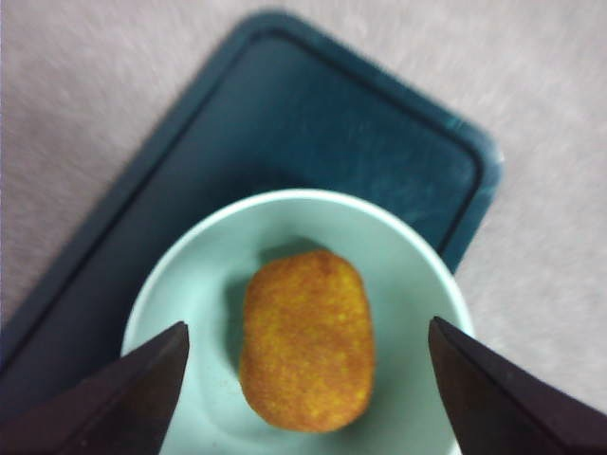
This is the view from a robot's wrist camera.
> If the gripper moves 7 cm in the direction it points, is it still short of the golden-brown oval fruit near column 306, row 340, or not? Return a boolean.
False
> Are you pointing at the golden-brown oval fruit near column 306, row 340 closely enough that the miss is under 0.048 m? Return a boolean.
True
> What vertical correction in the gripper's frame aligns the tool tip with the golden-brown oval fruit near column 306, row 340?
Down 2.4 cm
